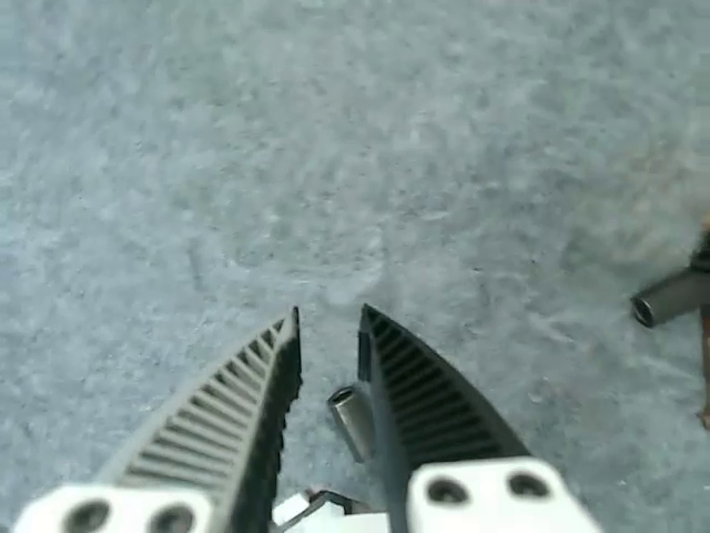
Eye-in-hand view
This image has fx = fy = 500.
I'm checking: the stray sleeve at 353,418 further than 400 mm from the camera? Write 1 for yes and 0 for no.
0
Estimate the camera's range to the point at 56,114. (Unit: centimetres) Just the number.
23.8
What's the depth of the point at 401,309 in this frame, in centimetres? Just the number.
24.3
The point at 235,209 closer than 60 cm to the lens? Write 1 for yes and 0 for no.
1
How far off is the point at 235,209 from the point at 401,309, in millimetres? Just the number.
93
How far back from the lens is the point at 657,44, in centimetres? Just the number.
22.2
